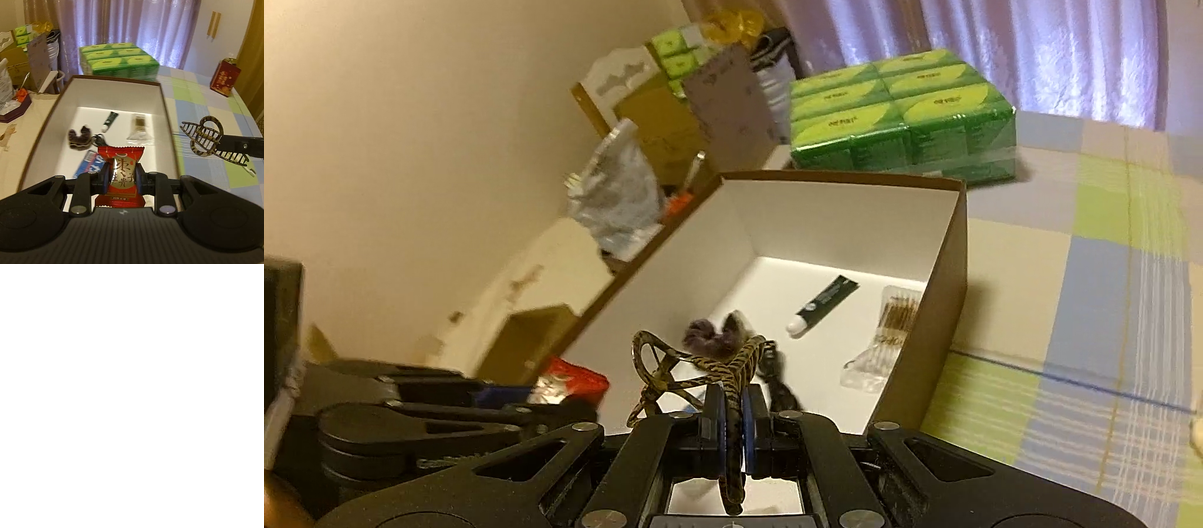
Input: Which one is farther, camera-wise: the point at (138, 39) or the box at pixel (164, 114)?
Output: The point at (138, 39), by depth.
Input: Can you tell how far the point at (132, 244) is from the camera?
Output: 4.2 cm from the camera.
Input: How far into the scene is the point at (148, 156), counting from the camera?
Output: 38.0 cm.
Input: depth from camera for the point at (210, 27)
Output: The camera is 85.0 cm from the point at (210, 27).
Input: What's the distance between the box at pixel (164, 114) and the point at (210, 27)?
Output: The distance is about 107.0 cm.
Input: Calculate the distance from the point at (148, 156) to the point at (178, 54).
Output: Close to 150.7 cm.
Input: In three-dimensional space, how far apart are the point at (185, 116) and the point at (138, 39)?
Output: Estimated: 129.6 cm.
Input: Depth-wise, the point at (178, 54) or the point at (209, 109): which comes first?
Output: The point at (209, 109) is nearer the lens.
